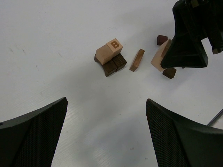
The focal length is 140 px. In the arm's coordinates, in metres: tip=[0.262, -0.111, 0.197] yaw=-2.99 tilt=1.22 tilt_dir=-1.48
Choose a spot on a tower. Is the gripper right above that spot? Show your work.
Tower: pixel (111, 58)
Where the gripper would land: (95, 117)
Offset right in the image: about 0.028 m
Offset up in the image: about 0.138 m
Image right, in the arm's axes = (cos(yaw), sin(yaw)) = (cos(-2.99), sin(-2.99)) = (-0.989, -0.151)
Image up, in the arm's axes = (-sin(yaw), cos(yaw)) = (0.151, -0.989)
Move = offset right * image right + offset up * image up = 0.028 * (-0.989, -0.151) + 0.138 * (0.151, -0.989) = (-0.007, -0.141) m
Target = tip + move = (0.262, -0.111) + (-0.007, -0.141) = (0.255, -0.252) m
Length of the move = sqrt((-0.007)^2 + (-0.141)^2) = 0.141 m
Lined up (within 0.02 m)? 0.141 >= 0.02, so no
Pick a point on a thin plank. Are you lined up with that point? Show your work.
Thin plank: pixel (137, 60)
Where the gripper would land: (95, 117)
Offset right in the image: about 0.101 m
Offset up in the image: about 0.149 m
Image right, in the arm's axes = (cos(yaw), sin(yaw)) = (cos(-2.99), sin(-2.99)) = (-0.989, -0.151)
Image up, in the arm's axes = (-sin(yaw), cos(yaw)) = (0.151, -0.989)
Move = offset right * image right + offset up * image up = 0.101 * (-0.989, -0.151) + 0.149 * (0.151, -0.989) = (-0.077, -0.163) m
Target = tip + move = (0.262, -0.111) + (-0.077, -0.163) = (0.185, -0.274) m
Length of the move = sqrt((-0.077)^2 + (-0.163)^2) = 0.180 m
Lined up (within 0.02 m)? 0.180 >= 0.02, so no
